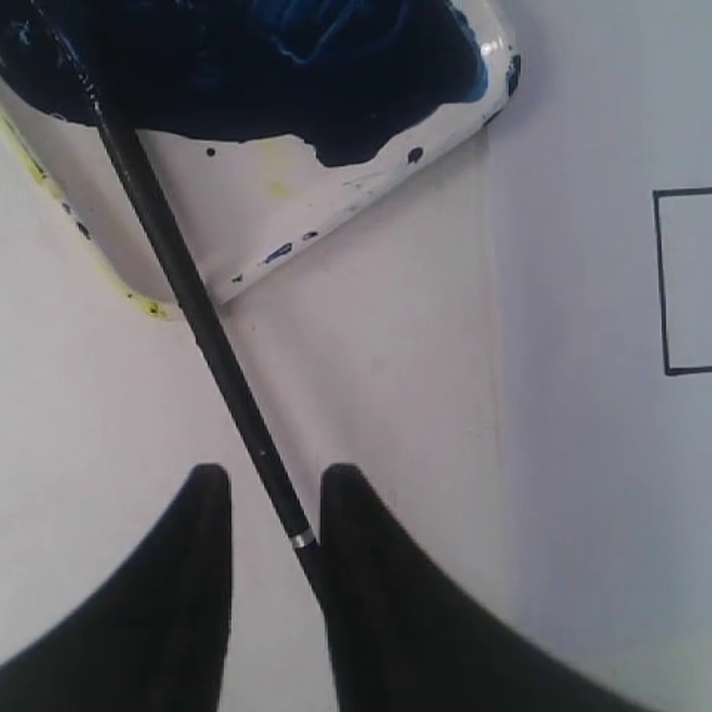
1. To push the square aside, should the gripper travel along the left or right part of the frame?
right
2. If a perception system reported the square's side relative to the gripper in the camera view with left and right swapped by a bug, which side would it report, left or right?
left
